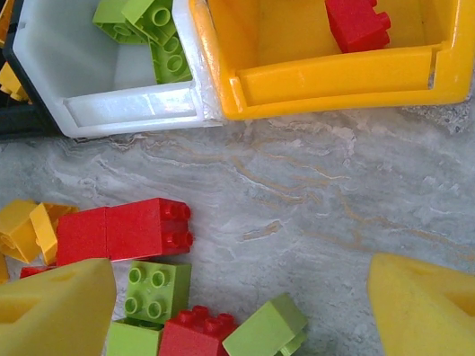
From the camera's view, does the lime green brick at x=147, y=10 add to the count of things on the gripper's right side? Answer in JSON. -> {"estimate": "no"}
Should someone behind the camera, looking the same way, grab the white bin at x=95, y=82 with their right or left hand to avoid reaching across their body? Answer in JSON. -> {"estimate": "left"}
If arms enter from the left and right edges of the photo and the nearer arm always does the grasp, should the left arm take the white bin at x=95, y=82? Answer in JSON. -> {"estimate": "yes"}
